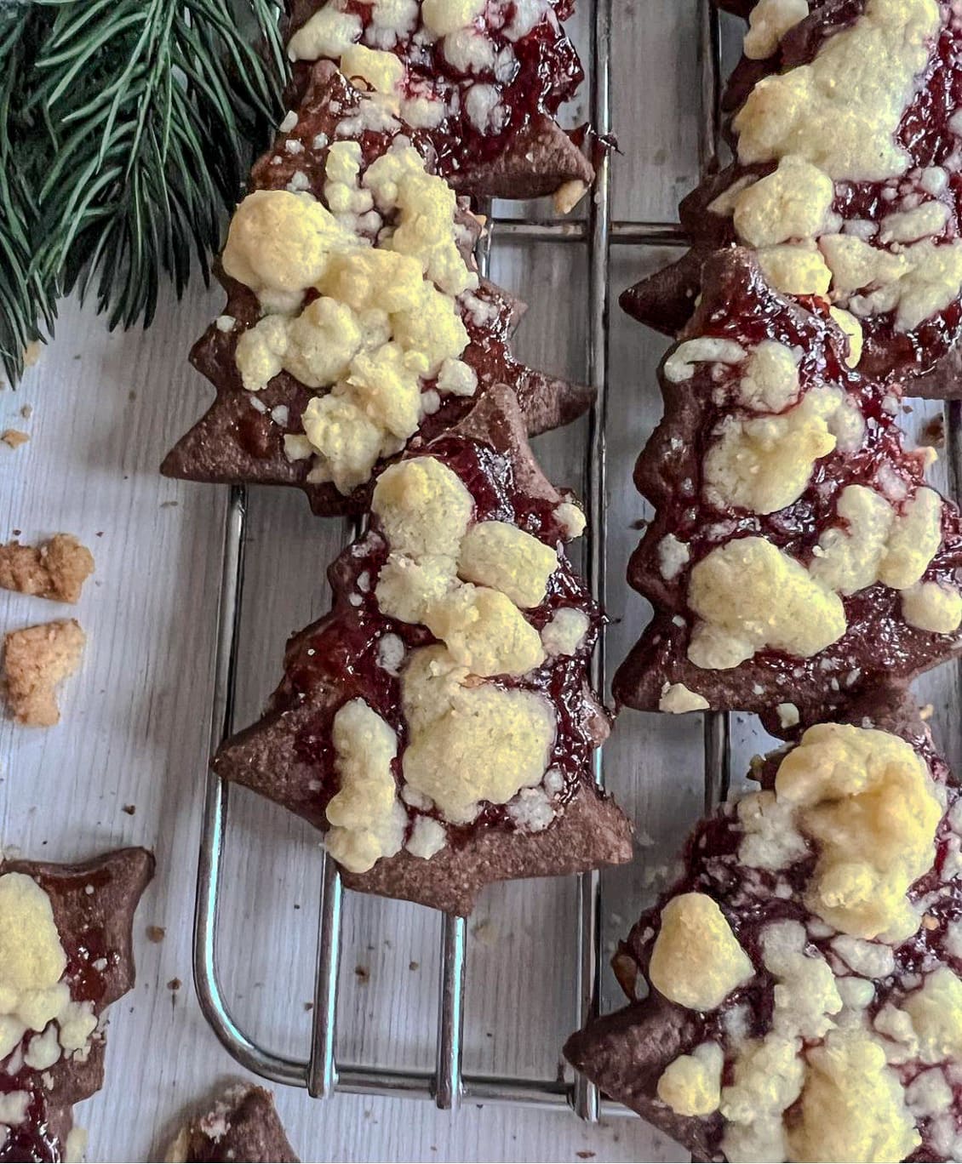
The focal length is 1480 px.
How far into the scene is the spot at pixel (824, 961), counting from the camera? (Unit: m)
About 0.21 m.
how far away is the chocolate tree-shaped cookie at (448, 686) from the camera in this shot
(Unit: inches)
About 8 in.
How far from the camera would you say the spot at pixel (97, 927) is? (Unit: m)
About 0.23 m.
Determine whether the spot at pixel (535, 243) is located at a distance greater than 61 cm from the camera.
Nope.
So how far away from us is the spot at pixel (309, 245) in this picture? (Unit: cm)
About 22 cm.
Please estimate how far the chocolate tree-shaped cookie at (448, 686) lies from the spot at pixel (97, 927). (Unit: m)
About 0.07 m.
